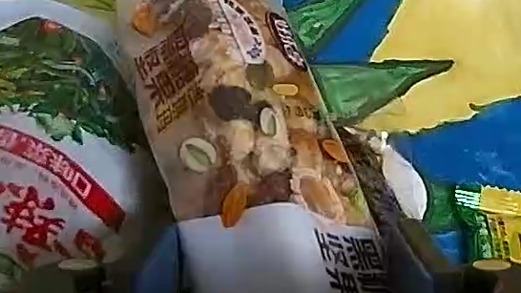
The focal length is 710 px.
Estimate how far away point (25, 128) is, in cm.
16.7
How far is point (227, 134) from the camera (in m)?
0.146
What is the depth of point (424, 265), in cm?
11.5
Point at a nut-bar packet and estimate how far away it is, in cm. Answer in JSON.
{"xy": [281, 243], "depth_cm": 13.4}
